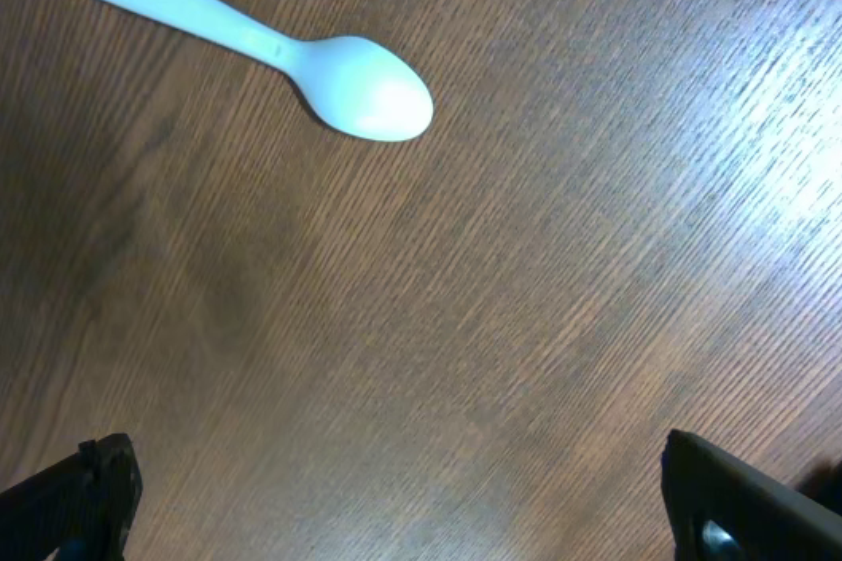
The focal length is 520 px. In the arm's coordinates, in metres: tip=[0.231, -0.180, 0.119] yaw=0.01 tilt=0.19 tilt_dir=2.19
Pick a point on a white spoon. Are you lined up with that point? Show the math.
White spoon: pixel (365, 91)
Where the gripper would land: (422, 275)
Error right in the picture ≈ -0.022 m
Error up in the picture ≈ 0.072 m
Picture right, in the arm's axes = (cos(yaw), sin(yaw)) = (cos(0.01), sin(0.01)) = (1.000, 0.010)
Picture up, in the arm's axes = (-sin(yaw), cos(yaw)) = (-0.010, 1.000)
Move = error right × picture right + error up × picture up = -0.022 × (1.000, 0.010) + 0.072 × (-0.010, 1.000) = (-0.023, 0.072) m
New position = tip + move = (0.231, -0.180) + (-0.023, 0.072) = (0.208, -0.108) m
Length of the move = √((-0.023)² + 0.072²) = 0.076 m
Lined up (within 0.02 m)? 0.076 ≥ 0.02, so no
